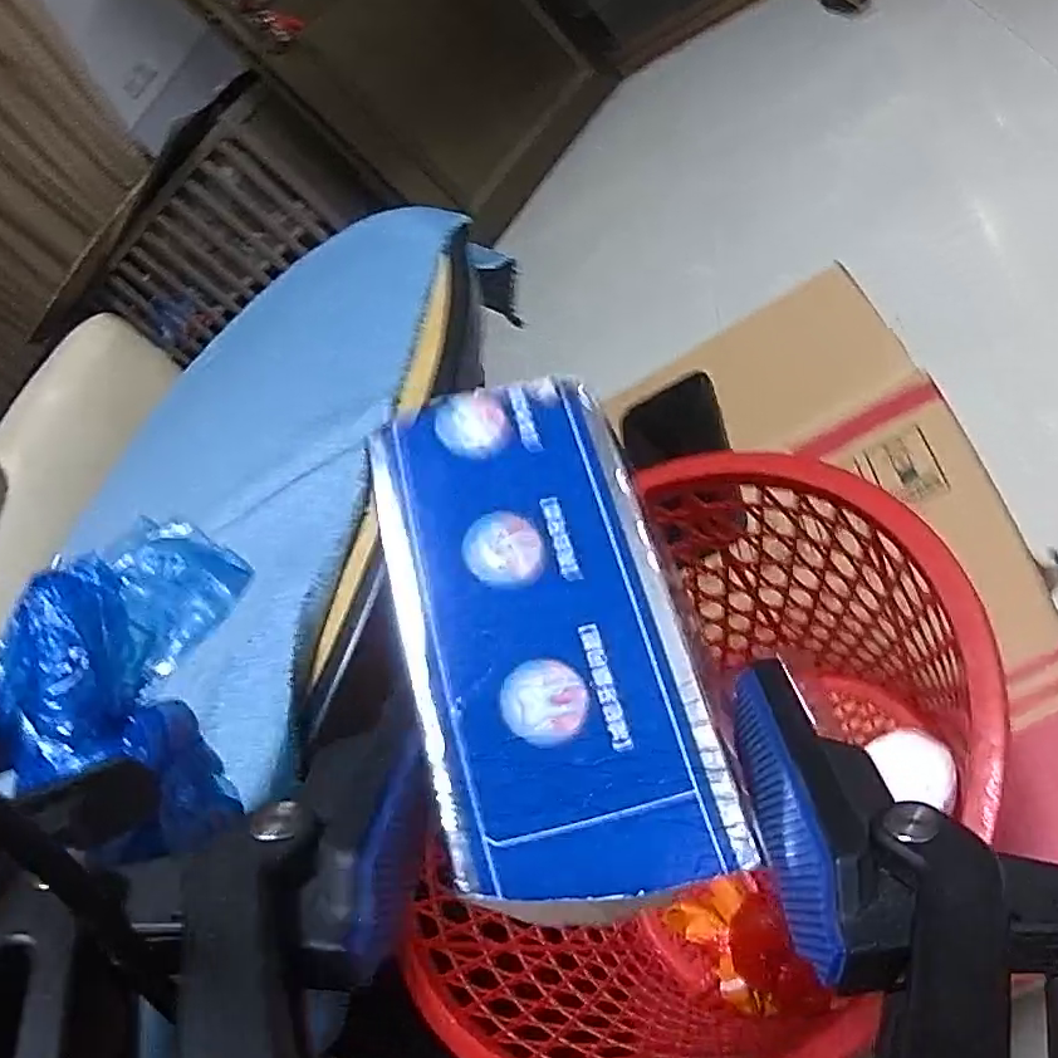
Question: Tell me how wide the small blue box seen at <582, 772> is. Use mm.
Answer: I'd put it at 38 mm.

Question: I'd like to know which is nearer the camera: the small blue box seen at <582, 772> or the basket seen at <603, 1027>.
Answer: Looks like the small blue box.

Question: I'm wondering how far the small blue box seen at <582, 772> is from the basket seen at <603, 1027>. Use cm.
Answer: Somewhere around 21.4 cm.

